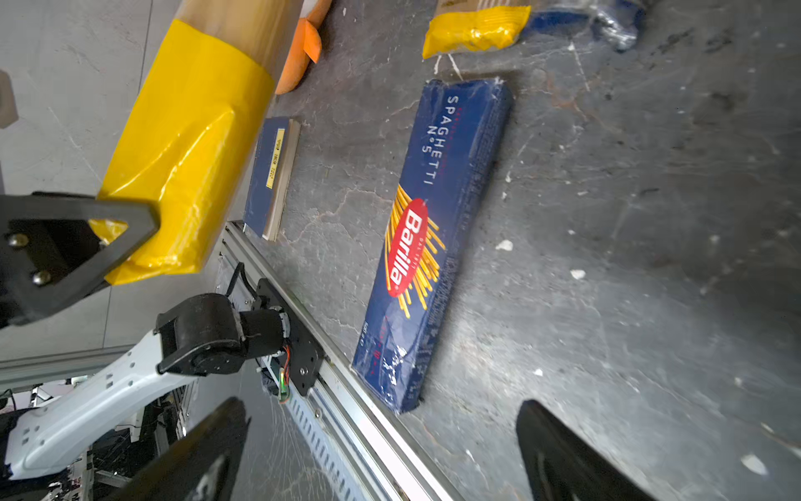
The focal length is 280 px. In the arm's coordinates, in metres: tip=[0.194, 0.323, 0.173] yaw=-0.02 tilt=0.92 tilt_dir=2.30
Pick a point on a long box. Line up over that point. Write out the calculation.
Long box: pixel (463, 112)
Spot straight below the gripper: (521, 345)
Gap right in the picture ≈ -0.018 m
Gap up in the picture ≈ 0.170 m
Picture right, in the arm's axes = (cos(yaw), sin(yaw)) = (cos(-0.02), sin(-0.02)) = (1.000, -0.020)
Picture up, in the arm's axes = (-sin(yaw), cos(yaw)) = (0.020, 1.000)
Move = gap right × picture right + gap up × picture up = -0.018 × (1.000, -0.020) + 0.170 × (0.020, 1.000) = (-0.015, 0.170) m
Target = tip + move = (0.194, 0.323) + (-0.015, 0.170) = (0.179, 0.493) m
Distance to move = √((-0.015)² + 0.170²) = 0.171 m
Already lined up (within 0.02 m)? 0.171 ≥ 0.02, so no
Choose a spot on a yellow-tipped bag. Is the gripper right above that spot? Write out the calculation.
Yellow-tipped bag: pixel (471, 25)
Spot straight below the gripper: (521, 345)
Gap right in the picture ≈ -0.008 m
Gap up in the picture ≈ 0.235 m
Picture right, in the arm's axes = (cos(yaw), sin(yaw)) = (cos(-0.02), sin(-0.02)) = (1.000, -0.020)
Picture up, in the arm's axes = (-sin(yaw), cos(yaw)) = (0.020, 1.000)
Move = gap right × picture right + gap up × picture up = -0.008 × (1.000, -0.020) + 0.235 × (0.020, 1.000) = (-0.003, 0.235) m
Target = tip + move = (0.194, 0.323) + (-0.003, 0.235) = (0.191, 0.558) m
Distance to move = √((-0.003)² + 0.235²) = 0.235 m
Lined up (within 0.02 m)? 0.235 ≥ 0.02, so no
